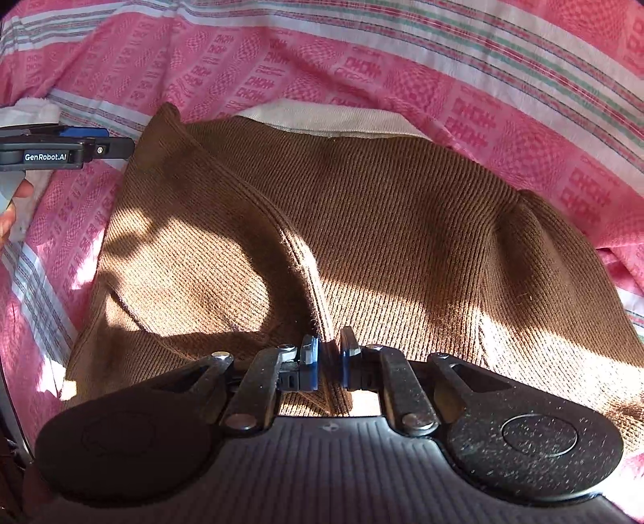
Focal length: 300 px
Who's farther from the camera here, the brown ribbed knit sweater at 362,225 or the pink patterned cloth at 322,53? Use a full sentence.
Given the brown ribbed knit sweater at 362,225 and the pink patterned cloth at 322,53, the farther one from the lens is the pink patterned cloth.
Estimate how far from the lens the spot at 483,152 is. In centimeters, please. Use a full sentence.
Measured from the camera, the spot at 483,152 is 20 centimeters away.
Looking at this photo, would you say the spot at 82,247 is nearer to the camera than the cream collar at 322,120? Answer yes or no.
no
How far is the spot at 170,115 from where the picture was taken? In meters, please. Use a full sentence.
From the viewpoint of this photo, the spot at 170,115 is 0.23 meters away.
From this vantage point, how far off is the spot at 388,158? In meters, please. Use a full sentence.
The spot at 388,158 sits 0.20 meters from the camera.
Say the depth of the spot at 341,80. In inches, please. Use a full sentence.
Measured from the camera, the spot at 341,80 is 9 inches away.
